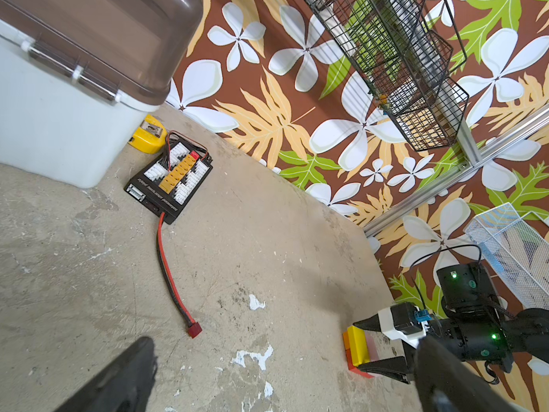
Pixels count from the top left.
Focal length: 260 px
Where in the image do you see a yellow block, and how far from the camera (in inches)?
(360, 343), 18 inches
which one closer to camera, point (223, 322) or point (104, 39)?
Point (104, 39)
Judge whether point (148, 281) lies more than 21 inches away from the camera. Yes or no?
No
